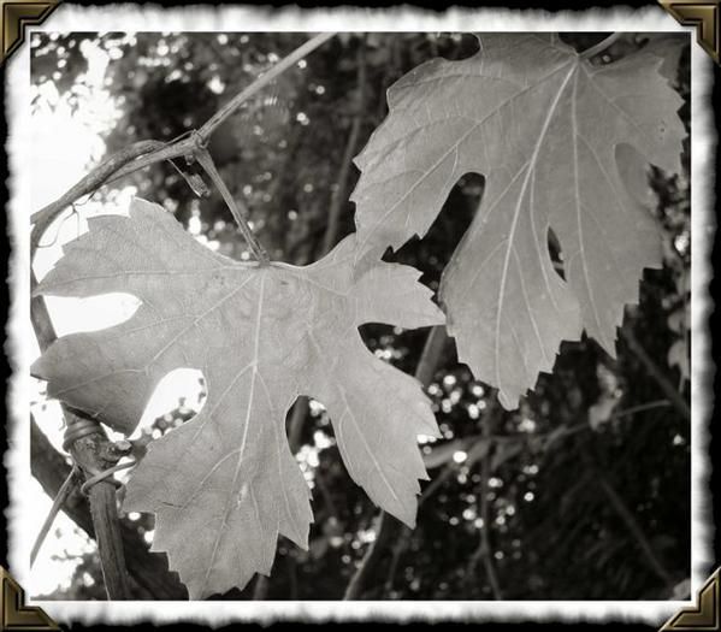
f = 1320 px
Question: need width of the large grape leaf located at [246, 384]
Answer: 15.6 centimetres

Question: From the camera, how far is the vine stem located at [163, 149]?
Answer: 47.2 centimetres

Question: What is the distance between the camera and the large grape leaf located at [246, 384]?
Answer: 49.0 centimetres

